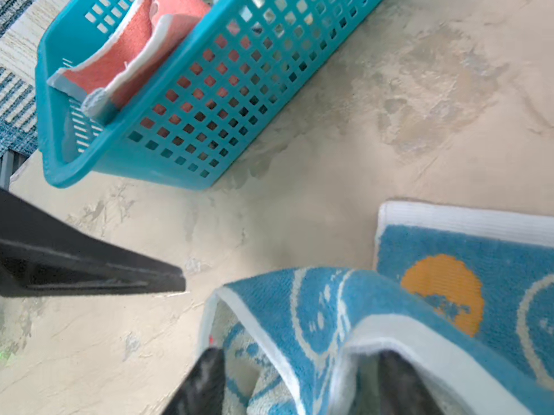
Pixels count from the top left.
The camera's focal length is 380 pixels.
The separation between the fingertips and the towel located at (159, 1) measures 34cm.
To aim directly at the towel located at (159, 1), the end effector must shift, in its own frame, up.
